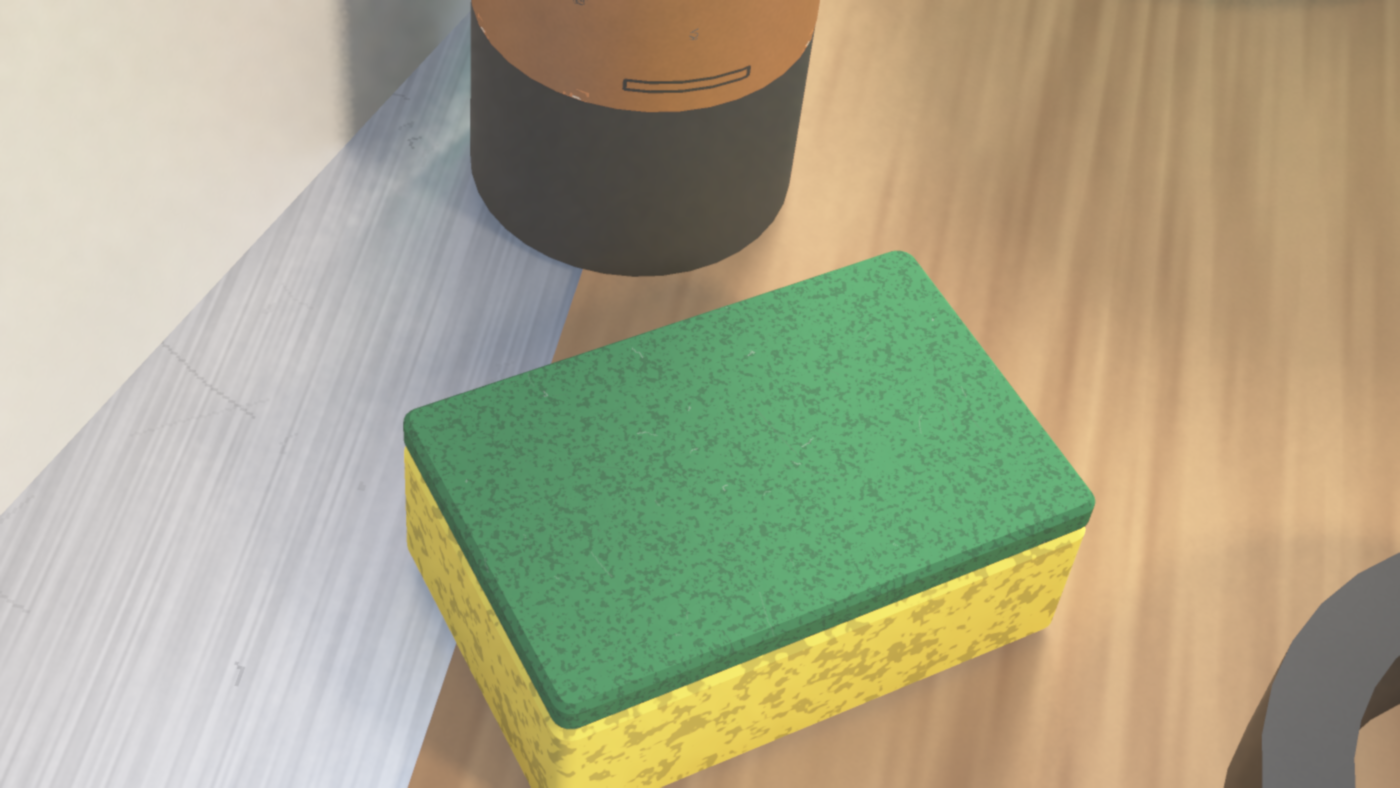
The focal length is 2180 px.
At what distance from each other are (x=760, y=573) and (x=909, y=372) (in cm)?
4.6

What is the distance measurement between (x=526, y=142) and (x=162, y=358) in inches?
2.83

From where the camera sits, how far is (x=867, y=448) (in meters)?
0.324

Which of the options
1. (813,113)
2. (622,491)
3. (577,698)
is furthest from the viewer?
(813,113)

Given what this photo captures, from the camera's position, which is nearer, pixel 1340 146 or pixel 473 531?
pixel 473 531

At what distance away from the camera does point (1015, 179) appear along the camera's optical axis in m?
0.413

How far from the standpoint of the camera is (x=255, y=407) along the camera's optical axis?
14.35 inches

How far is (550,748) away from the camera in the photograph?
0.301 m

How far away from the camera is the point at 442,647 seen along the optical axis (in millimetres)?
337

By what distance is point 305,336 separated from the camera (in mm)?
375

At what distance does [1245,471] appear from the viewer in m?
0.371

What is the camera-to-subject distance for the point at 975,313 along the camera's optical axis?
0.390 metres

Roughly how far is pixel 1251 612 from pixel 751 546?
93 millimetres

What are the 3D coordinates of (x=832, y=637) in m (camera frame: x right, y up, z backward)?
(0.019, -0.035, -0.311)

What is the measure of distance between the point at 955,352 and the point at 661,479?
0.175 feet

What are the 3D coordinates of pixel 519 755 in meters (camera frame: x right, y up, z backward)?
(-0.026, -0.053, -0.319)

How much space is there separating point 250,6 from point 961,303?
134mm

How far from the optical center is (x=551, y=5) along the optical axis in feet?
1.135

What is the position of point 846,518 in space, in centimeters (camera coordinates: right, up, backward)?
(2.1, -1.8, -31.5)

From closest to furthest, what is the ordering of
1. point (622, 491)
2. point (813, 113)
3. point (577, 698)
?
point (577, 698) → point (622, 491) → point (813, 113)

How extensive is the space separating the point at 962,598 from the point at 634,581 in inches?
2.01

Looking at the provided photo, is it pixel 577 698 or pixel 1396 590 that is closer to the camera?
pixel 577 698
